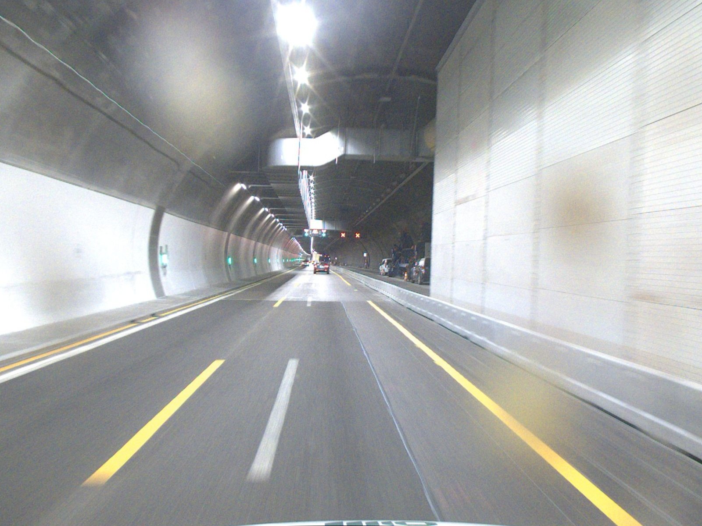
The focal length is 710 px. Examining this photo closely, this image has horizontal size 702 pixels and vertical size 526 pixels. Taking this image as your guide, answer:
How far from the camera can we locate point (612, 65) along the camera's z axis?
974 centimetres

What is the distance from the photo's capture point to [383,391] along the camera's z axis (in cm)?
825

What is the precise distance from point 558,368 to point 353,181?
5421 centimetres

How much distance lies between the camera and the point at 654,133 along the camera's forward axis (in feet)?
27.5

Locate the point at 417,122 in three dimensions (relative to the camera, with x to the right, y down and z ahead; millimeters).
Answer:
(2844, -5763, 30582)

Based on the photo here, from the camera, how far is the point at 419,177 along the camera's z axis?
4886 cm

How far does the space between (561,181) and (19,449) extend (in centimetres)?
892

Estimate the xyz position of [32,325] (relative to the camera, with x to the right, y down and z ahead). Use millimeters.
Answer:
(-6303, 1178, 13969)

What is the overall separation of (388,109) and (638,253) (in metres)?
24.6

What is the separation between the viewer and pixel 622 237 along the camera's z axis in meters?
9.26

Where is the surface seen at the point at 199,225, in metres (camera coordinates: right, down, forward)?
(-7.25, -1.74, 33.95)

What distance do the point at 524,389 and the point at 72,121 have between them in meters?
10.9

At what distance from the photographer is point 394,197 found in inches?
2531

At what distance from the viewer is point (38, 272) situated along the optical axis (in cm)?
1487

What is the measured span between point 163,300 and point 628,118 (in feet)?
59.9

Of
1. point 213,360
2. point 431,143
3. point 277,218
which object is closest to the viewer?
point 213,360

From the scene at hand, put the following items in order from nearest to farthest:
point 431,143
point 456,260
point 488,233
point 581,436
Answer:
point 581,436 < point 488,233 < point 456,260 < point 431,143

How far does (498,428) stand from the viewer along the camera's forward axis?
6.49 m

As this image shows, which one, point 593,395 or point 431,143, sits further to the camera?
point 431,143

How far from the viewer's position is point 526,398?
7.93 m

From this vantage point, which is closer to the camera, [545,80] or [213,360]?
[213,360]

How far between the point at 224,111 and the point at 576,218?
15467mm

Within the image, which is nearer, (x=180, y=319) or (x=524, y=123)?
(x=524, y=123)
